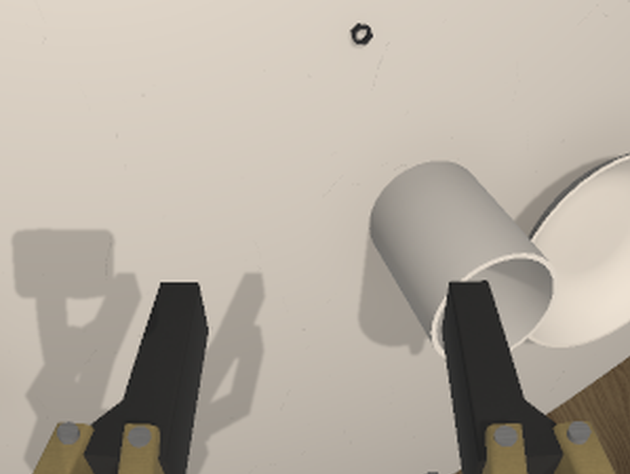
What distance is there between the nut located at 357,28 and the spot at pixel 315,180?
about 9.1 centimetres
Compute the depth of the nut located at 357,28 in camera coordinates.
about 32.1 centimetres
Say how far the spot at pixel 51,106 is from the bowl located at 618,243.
about 40.8 centimetres
